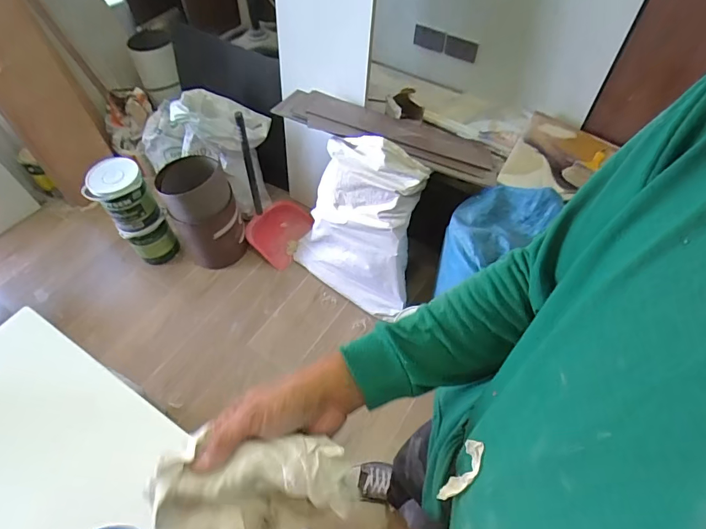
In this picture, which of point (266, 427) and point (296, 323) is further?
point (296, 323)

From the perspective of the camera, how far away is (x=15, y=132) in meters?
1.84

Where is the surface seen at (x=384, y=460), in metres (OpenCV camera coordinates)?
(0.095, 0.597, 1.330)

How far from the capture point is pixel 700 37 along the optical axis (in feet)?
4.15

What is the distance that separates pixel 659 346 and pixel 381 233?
112.4cm

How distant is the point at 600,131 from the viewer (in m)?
1.60

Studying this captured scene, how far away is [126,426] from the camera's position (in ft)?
1.85

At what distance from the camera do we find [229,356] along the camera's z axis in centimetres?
158.9

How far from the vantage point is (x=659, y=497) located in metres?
0.21

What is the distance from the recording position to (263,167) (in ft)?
6.22

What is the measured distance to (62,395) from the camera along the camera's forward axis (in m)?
0.57

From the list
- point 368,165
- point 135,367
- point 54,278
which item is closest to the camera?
point 368,165

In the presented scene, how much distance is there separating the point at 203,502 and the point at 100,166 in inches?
58.90

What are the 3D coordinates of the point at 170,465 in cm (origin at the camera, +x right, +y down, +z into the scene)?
(-15.6, 17.2, 37.3)

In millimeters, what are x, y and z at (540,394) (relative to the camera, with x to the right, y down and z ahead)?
(130, 90, 302)

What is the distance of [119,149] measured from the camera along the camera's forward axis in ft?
6.74

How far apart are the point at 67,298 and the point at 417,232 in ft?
4.83

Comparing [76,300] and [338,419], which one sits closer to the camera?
[338,419]

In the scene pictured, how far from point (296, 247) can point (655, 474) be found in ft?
5.42

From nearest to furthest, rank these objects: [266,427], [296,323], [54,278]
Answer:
[266,427]
[296,323]
[54,278]

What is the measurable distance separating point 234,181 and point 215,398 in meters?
0.82

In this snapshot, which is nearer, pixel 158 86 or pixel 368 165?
pixel 368 165

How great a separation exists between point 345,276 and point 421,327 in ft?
3.93
